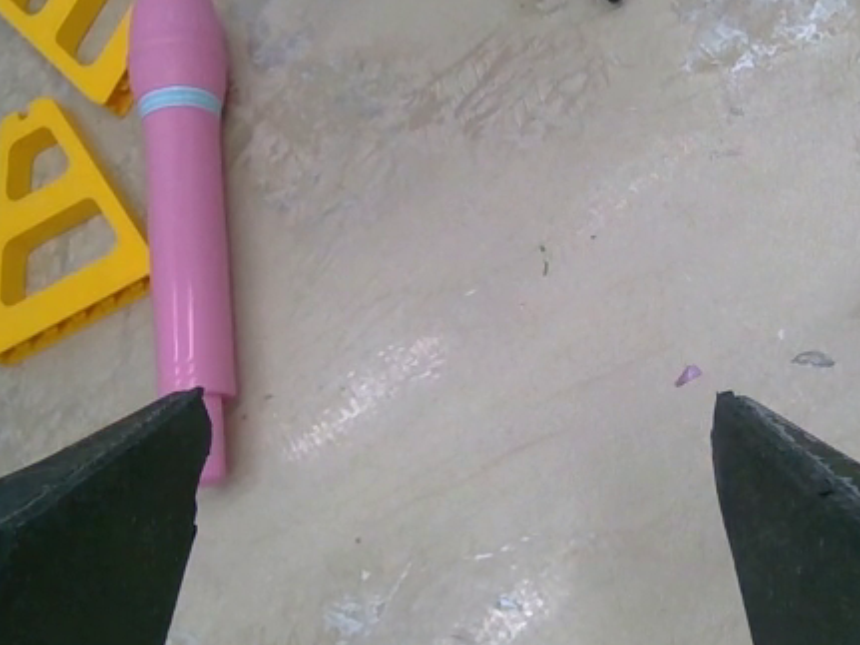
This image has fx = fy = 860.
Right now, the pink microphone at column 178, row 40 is 31.1 cm from the gripper tips.
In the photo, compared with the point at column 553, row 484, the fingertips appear higher.
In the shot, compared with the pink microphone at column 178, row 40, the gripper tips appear lower.
